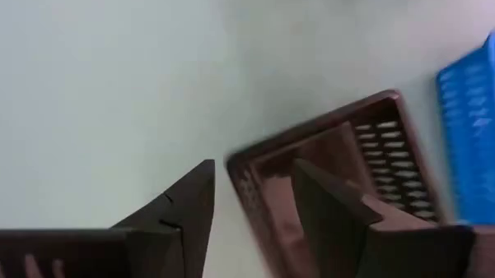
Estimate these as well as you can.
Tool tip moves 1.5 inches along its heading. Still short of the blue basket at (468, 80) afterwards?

yes

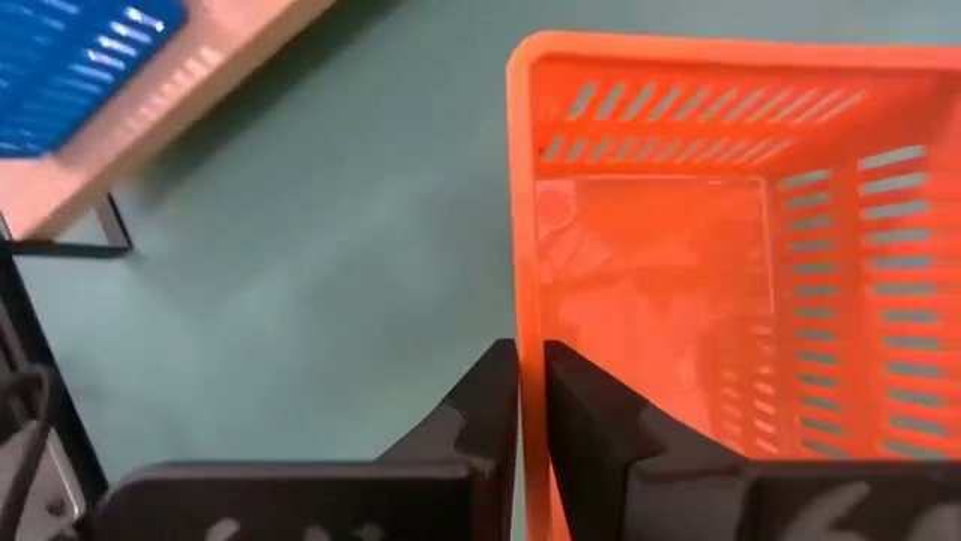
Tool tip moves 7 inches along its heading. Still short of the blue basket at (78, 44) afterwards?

no

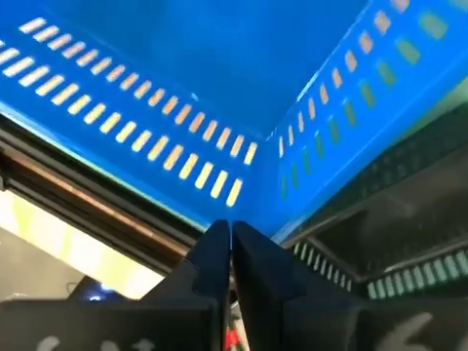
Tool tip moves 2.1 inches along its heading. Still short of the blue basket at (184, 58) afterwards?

yes

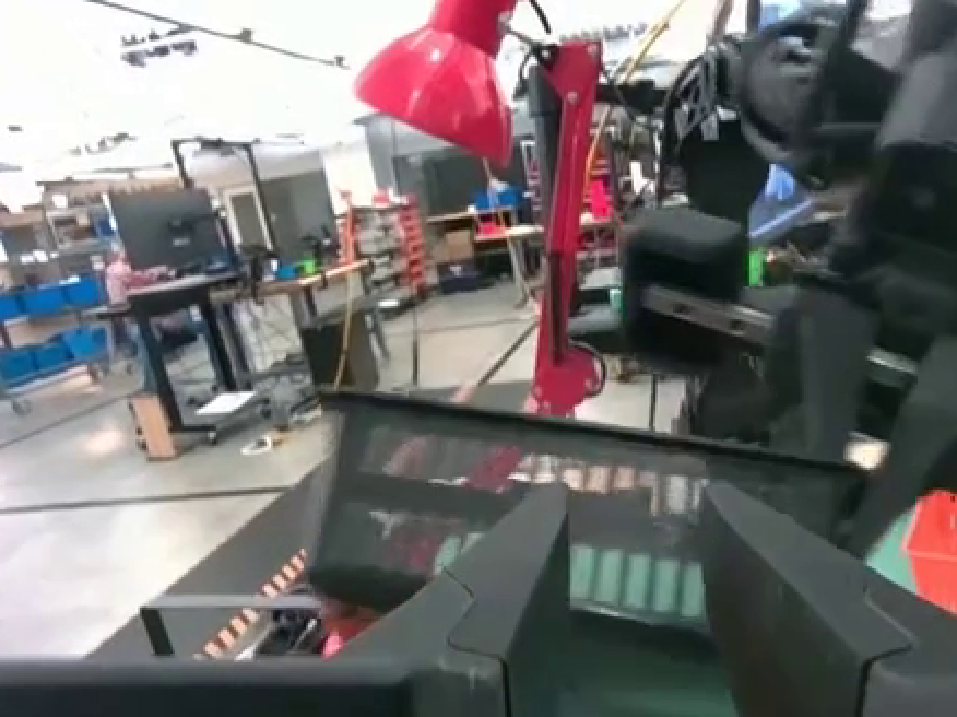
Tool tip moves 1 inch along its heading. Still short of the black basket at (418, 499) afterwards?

yes

